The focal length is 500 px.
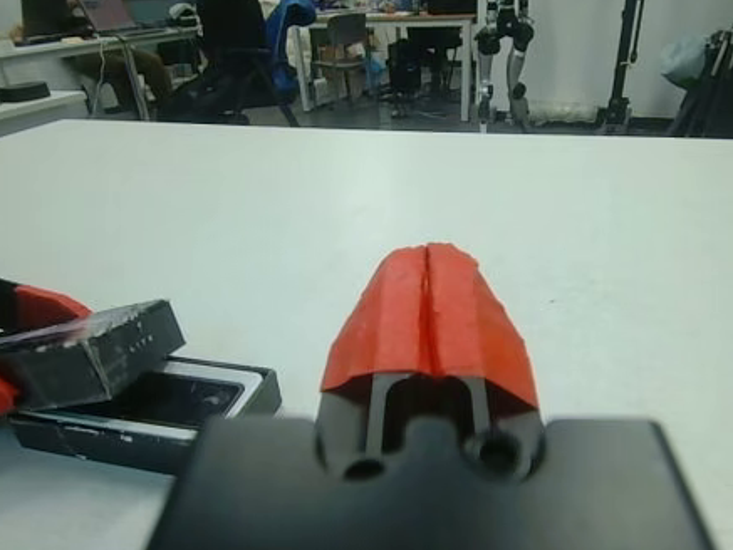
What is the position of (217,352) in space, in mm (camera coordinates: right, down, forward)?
(-82, 44, 287)

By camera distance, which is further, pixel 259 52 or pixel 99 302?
pixel 259 52

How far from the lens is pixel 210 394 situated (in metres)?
0.224

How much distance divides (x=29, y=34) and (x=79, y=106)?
2.053m

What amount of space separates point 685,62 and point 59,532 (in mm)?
2652

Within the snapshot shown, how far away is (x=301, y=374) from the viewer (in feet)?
0.864

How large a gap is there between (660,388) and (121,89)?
3.460 meters

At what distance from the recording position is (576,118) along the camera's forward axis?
9.570 ft

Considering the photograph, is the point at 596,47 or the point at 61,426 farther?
the point at 596,47

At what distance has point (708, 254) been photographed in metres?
0.334

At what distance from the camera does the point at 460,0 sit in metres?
3.221

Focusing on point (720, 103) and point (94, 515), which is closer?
point (94, 515)

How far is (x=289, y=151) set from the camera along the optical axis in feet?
2.050

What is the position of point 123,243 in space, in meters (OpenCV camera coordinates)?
(-0.194, -0.024, 0.428)

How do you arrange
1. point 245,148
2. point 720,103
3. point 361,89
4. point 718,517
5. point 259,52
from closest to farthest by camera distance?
point 718,517 → point 245,148 → point 720,103 → point 259,52 → point 361,89

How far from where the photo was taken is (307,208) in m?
0.463

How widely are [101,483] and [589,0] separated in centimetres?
316.0

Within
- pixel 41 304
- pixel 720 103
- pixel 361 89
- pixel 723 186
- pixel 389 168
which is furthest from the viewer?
pixel 361 89

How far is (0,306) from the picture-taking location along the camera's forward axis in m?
0.264

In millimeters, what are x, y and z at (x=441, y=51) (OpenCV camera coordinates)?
(519, -1518, 3454)

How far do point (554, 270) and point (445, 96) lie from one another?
3.540m

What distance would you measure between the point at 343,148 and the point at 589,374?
45.7 centimetres

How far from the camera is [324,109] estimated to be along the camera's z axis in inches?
140.74
